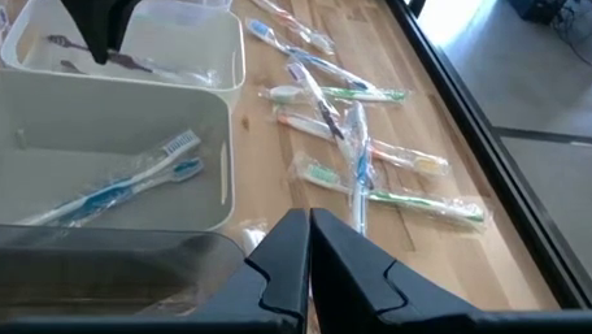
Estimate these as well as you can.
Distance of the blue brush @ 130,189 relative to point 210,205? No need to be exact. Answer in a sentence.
From point 210,205 to the blue brush @ 130,189 it is 67 mm.
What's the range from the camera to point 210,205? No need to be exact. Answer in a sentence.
Measured from the camera, point 210,205 is 359 mm away.
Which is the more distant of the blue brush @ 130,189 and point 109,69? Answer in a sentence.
Looking at the blue brush @ 130,189 and point 109,69, the one further back is point 109,69.
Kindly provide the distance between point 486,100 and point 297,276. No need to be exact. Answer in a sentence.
A straight line from point 486,100 to point 297,276 would be 2474 mm long.
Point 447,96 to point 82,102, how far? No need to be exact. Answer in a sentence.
The distance of point 447,96 from point 82,102 is about 450 mm.
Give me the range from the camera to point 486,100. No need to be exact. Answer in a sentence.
Point 486,100 sits 2295 mm from the camera.
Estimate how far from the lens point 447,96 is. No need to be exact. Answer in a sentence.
The z-distance from the camera to point 447,96 is 576 mm.
